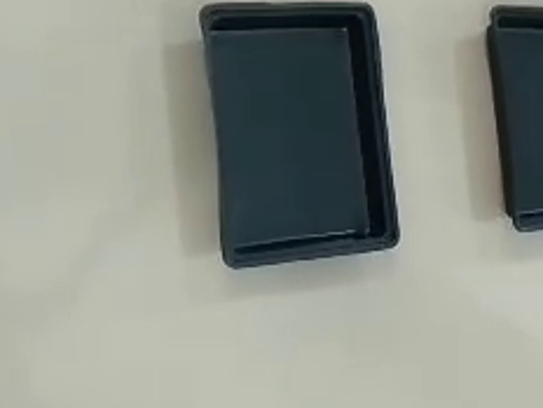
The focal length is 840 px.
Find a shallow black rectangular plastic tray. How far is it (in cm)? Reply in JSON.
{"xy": [296, 71], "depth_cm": 64.2}
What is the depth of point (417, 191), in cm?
67.9
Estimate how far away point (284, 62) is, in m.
0.638
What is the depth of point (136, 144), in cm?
60.0
